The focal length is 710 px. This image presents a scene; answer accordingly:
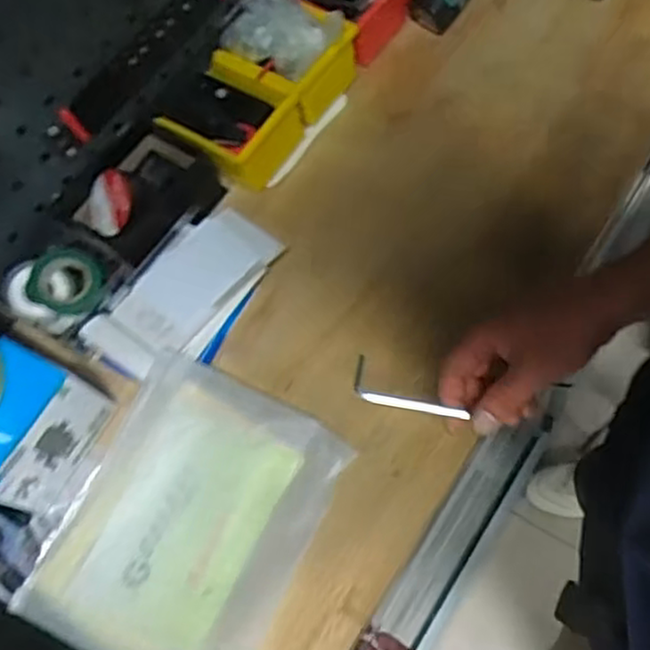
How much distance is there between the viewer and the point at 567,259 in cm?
75.7

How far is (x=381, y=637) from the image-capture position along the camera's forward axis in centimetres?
65.2

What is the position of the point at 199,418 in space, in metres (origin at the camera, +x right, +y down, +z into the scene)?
(-0.110, 0.086, 0.678)

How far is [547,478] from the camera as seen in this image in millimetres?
1326

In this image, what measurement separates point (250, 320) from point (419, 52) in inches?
14.73

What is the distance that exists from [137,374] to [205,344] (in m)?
0.07

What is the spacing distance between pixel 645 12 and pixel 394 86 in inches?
11.95

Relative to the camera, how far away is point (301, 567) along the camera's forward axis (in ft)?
2.06

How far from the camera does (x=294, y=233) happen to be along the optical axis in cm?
76.4

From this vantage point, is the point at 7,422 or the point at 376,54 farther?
the point at 376,54

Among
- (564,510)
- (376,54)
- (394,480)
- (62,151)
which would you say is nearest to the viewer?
(394,480)

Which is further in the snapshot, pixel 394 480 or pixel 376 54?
pixel 376 54

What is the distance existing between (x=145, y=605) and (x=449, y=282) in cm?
43.1

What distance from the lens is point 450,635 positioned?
4.285 feet

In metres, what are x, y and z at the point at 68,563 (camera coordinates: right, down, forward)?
(-0.217, 0.208, 0.659)

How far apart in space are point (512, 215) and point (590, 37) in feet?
0.76

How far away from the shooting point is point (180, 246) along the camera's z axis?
0.74 metres

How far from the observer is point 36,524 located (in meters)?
0.69

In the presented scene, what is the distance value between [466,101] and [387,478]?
0.44 meters

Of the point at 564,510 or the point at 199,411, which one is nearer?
the point at 199,411

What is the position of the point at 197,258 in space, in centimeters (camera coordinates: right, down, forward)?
(-11.9, -6.4, 73.0)

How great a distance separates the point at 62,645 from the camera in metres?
0.62

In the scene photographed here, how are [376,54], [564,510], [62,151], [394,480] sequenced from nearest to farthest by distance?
1. [394,480]
2. [62,151]
3. [376,54]
4. [564,510]
